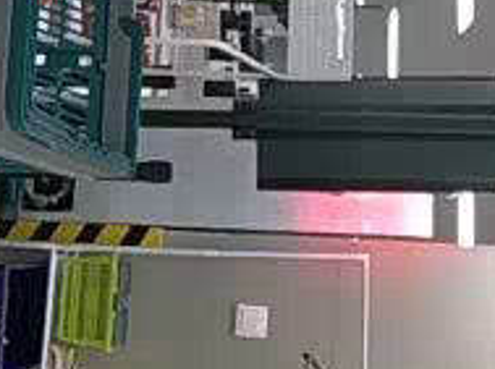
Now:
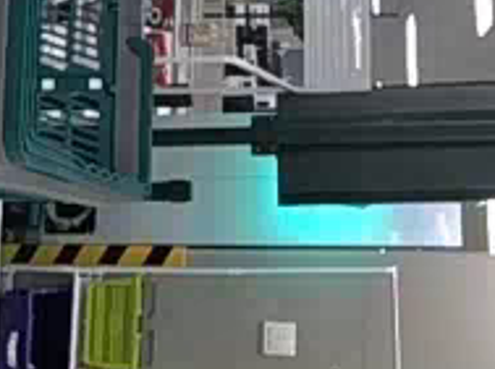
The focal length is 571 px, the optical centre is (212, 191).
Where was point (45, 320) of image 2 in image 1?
[21, 295]
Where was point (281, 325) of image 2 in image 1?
[253, 308]
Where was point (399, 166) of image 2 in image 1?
[375, 155]
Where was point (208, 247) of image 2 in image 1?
[185, 229]
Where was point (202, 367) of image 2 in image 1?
[175, 347]
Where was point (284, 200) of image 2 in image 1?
[262, 184]
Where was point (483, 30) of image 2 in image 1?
[463, 26]
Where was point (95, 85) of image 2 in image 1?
[85, 62]
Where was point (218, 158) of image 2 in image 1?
[199, 140]
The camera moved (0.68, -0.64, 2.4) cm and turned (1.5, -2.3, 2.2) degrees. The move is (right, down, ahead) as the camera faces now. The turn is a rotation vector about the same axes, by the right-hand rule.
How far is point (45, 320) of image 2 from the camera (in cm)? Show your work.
In image 1: (21, 295)
Lens distortion: small
Without the rotation = (21, 295) rotated by (-1.5, 2.3, -2.2) degrees = (50, 316)
Parallax in x = 50 - 45 = 5 px, too small to triangulate
Depth by eye ≈ 201.5 cm
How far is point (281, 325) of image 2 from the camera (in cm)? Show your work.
In image 1: (253, 308)
Lens distortion: small
Without the rotation = (253, 308) rotated by (-1.5, 2.3, -2.2) degrees = (281, 322)
Parallax in y = 322 - 325 = -3 px, too small to triangulate
Depth by eye ≈ 223.2 cm
